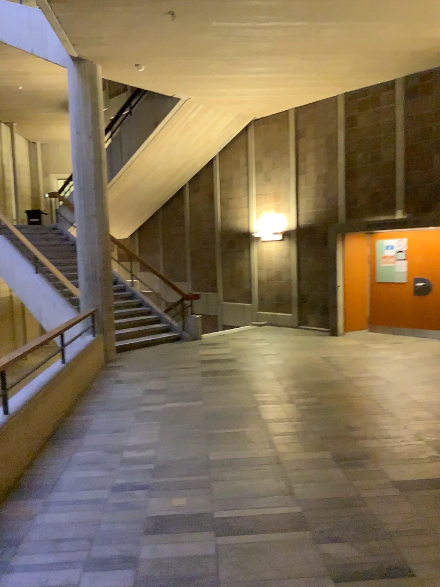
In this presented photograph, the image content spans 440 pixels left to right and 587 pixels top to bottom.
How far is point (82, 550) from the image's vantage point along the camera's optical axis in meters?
2.89

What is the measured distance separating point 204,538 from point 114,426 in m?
2.08

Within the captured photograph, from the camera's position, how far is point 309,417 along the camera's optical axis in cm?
476

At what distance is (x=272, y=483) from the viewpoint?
360 centimetres

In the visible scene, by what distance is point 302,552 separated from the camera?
2.81 m

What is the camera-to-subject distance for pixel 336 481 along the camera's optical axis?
359 cm

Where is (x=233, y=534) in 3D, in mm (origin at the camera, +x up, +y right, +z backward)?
(-1519, 90, -2988)

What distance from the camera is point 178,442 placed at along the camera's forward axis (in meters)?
4.41

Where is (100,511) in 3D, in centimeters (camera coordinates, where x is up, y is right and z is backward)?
(-152, -80, -329)

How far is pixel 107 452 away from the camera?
4.24 metres

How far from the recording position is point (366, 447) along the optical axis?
4.14 meters

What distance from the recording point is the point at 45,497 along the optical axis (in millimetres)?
3488

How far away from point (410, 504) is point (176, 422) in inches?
93.4

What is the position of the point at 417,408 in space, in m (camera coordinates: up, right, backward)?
(-1.17, 1.91, -4.70)
